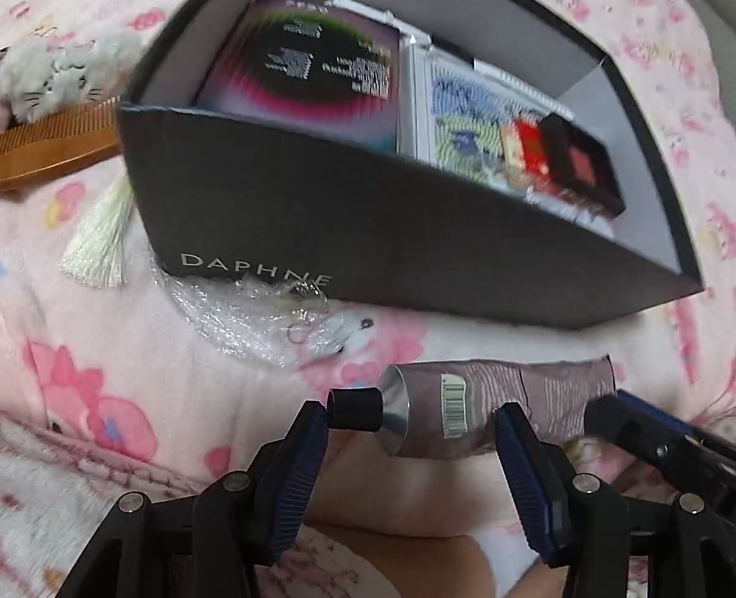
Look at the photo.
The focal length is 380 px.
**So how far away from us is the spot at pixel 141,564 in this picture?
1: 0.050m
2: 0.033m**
1: 0.050m

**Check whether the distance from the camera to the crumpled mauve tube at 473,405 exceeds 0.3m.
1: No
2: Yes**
1: No

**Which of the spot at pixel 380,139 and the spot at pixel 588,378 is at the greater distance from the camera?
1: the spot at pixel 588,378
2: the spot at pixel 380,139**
2: the spot at pixel 380,139

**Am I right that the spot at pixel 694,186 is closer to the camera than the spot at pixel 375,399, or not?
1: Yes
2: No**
2: No

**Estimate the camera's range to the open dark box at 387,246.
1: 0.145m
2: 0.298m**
1: 0.145m

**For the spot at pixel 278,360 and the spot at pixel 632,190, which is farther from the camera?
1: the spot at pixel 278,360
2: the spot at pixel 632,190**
2: the spot at pixel 632,190

